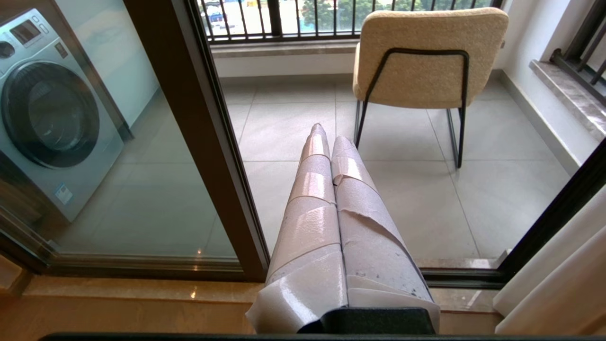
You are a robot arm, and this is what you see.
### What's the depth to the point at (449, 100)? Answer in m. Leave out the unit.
1.39

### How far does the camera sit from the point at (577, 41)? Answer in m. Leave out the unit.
1.67

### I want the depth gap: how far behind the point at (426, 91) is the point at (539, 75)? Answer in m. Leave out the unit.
0.43

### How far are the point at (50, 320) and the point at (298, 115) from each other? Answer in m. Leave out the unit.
1.59

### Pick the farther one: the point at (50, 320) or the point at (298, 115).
point at (298, 115)

